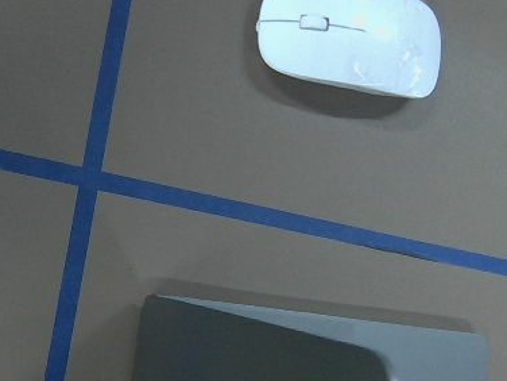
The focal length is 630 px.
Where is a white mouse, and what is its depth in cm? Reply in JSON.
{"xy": [335, 30], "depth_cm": 33.3}
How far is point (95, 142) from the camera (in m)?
0.32
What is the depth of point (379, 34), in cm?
33.9
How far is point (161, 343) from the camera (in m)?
0.29
